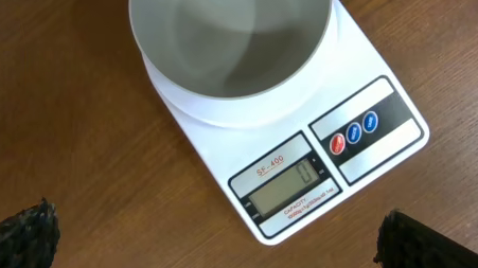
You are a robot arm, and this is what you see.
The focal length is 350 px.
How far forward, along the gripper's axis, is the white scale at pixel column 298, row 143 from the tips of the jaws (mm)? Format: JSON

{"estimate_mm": 147}

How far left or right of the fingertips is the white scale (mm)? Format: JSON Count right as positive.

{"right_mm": 55}

